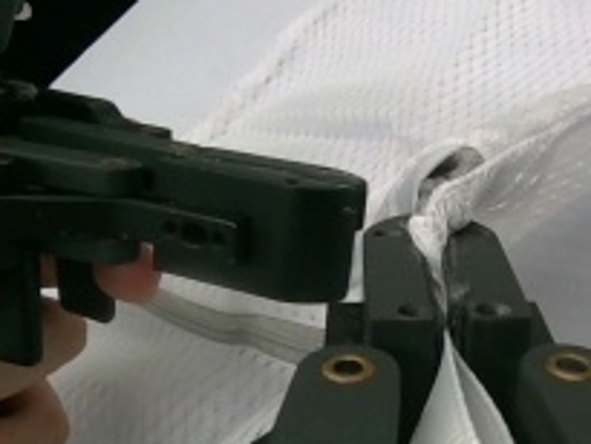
Question: Which is at less depth: the spot at [373, 79] or the spot at [445, 379]?
Answer: The spot at [445, 379]

Question: i need the depth for the spot at [142, 425]
Answer: 9.1 inches

Question: please estimate depth for the spot at [410, 119]
Answer: 10.7 inches

